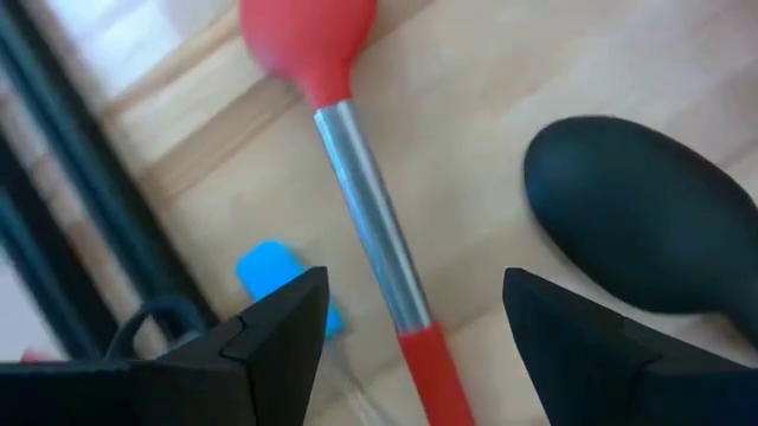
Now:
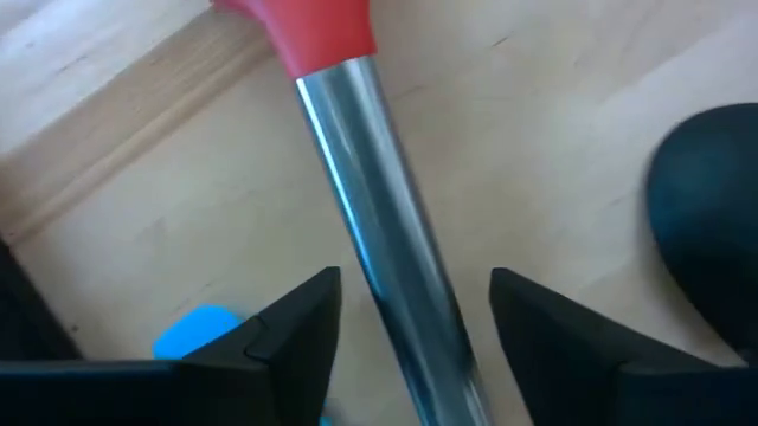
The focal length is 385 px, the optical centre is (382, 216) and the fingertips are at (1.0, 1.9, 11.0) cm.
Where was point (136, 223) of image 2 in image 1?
[228, 195]
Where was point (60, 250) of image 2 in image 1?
[183, 213]
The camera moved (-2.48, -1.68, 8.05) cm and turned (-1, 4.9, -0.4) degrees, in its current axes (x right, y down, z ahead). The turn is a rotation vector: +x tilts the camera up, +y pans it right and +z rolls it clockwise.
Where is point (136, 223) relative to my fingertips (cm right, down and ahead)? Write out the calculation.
In image 1: (228, 195)
Lens distortion: small
Without the rotation = (228, 195) rotated by (1, -4.9, 0.4) degrees = (188, 186)
Disparity in x = 188 − 136 = 52 px
Pixels from centre = 188 − 382 = -194 px
Depth = (focal length × move right − pixels from centre × move ahead) ÷ disparity = (385 × (-2.48) − (-194) × 8.05) ÷ 52 = (-954.8 − (-1561.7)) ÷ 52 = 606.9 ÷ 52 = 11.7 cm
Right of the camera = (x − centre x) × depth ÷ focal length = (136 − 382) × 11.7 ÷ 385 = -7.5 cm
Down from the camera = (y − centre y) × depth ÷ focal length = (223 − 216) × 11.7 ÷ 385 = 0.2 cm
Offset = (right, down, depth) − fingertips = (-7.5, 0.2, 11.7) − (1.0, 1.9, 11.0) = (-8.5, -1.7, 0.7) cm
Between the fingers? no
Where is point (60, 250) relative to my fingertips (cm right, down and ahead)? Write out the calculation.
In image 1: (183, 213)
Lens distortion: small
Without the rotation = (183, 213) rotated by (1, -4.9, 0.4) degrees = (139, 204)
Disparity in x = 139 − 60 = 79 px
Pixels from centre = 139 − 382 = -243 px
Depth = (focal length × move right − pixels from centre × move ahead) ÷ disparity = (385 × (-2.48) − (-243) × 8.05) ÷ 79 = (-954.8 − (-1956.15)) ÷ 79 = 1001.35 ÷ 79 = 12.7 cm
Right of the camera ≈ -10.8 cm
Down from the camera ≈ 1.1 cm
Offset = (right, down, depth) − fingertips = (-10.8, 1.1, 12.7) − (1.0, 1.9, 11.0) = (-11.8, -0.8, 1.7) cm
Between the fingers? no
